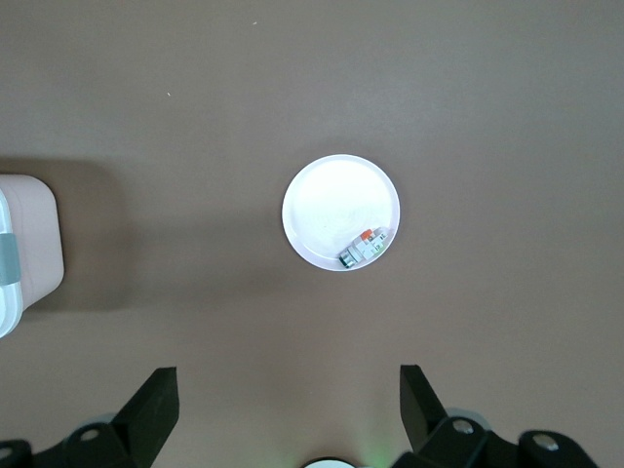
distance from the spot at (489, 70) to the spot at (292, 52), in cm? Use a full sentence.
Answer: The direct distance between the spot at (489, 70) and the spot at (292, 52) works out to 29.6 cm.
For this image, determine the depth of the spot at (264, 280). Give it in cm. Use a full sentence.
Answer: The distance from the camera to the spot at (264, 280) is 63.2 cm.
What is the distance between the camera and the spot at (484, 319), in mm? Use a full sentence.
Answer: Looking through the camera, the spot at (484, 319) is about 644 mm away.
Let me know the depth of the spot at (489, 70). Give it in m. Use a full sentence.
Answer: Looking through the camera, the spot at (489, 70) is about 0.561 m away.
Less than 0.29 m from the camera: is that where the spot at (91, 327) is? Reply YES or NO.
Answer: NO
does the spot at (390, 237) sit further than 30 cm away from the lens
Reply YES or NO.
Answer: YES
